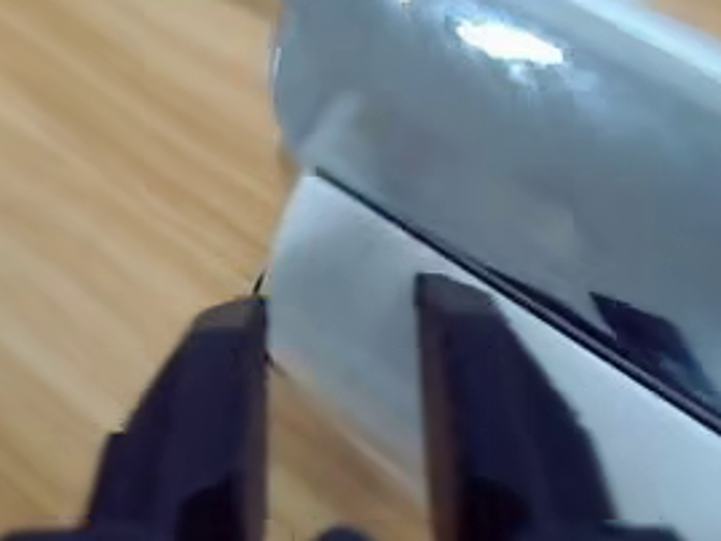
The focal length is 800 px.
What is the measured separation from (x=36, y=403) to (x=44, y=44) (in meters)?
0.195

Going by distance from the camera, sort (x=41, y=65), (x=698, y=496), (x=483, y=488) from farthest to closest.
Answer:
(x=41, y=65)
(x=698, y=496)
(x=483, y=488)

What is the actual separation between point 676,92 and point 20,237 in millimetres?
343

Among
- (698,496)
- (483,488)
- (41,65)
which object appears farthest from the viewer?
(41,65)

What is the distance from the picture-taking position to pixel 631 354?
4.79 inches

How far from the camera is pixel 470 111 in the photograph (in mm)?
126

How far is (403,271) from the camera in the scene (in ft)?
0.448

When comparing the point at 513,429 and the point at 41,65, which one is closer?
the point at 513,429

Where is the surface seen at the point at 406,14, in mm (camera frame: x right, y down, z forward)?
(7, -40, 129)

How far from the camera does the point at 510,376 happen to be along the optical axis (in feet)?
0.298

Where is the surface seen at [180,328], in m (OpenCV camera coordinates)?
(-0.083, 0.027, 0.364)

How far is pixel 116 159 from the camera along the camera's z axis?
0.400 meters

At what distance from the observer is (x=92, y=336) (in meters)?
0.367

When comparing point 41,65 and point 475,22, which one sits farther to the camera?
point 41,65

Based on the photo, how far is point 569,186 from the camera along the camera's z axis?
12.2 centimetres

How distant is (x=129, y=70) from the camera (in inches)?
16.45

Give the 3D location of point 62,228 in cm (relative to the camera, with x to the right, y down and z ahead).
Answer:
(-14.6, -2.0, 38.9)

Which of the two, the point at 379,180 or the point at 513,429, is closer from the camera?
the point at 513,429

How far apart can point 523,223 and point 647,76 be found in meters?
0.028

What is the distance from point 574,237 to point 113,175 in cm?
31.8

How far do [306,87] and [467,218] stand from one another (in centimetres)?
3.6

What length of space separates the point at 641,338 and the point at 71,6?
1.317 feet

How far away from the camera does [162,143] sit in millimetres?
400
